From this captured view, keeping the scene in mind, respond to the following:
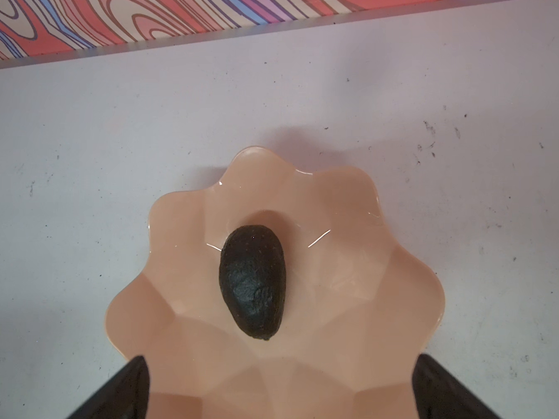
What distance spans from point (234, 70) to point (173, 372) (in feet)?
1.09

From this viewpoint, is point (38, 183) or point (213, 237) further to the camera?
point (38, 183)

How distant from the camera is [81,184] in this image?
360 millimetres

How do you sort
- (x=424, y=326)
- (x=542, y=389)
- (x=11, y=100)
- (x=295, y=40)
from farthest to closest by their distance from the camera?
1. (x=11, y=100)
2. (x=295, y=40)
3. (x=542, y=389)
4. (x=424, y=326)

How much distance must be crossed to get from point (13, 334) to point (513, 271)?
515 mm

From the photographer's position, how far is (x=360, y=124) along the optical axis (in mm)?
315

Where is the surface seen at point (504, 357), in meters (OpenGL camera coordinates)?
(0.183, -0.113, -0.227)

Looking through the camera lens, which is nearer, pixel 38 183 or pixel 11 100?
pixel 38 183

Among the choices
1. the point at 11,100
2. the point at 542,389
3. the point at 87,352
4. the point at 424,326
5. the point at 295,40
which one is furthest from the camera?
the point at 11,100

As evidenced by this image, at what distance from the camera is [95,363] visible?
28.6cm

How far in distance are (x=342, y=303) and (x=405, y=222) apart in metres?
0.10

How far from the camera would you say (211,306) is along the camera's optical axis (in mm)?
268

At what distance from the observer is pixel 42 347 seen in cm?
30.2

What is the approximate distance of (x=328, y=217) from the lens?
25.5 centimetres

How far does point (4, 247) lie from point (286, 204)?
1.206 feet

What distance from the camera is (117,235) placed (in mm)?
327

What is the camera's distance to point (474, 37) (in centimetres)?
32.3

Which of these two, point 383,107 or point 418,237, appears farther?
point 383,107

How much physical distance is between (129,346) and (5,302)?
8.87 inches

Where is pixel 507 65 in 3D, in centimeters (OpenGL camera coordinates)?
(24.7, 14.6, -30.5)

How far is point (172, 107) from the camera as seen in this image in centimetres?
37.2

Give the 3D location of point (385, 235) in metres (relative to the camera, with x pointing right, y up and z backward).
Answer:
(0.084, -0.020, -0.221)

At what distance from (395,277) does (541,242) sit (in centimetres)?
14.7
